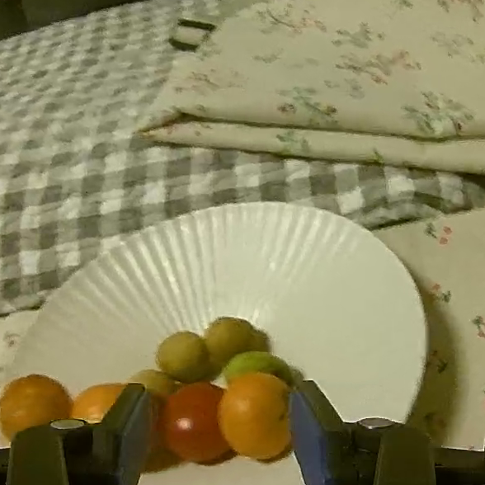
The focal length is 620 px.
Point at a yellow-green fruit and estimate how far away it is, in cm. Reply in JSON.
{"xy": [185, 358], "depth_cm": 30.9}
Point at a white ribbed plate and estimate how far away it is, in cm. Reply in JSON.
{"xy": [336, 303], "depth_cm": 30.4}
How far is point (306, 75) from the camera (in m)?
0.41
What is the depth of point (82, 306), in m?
0.35
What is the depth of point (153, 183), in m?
0.40
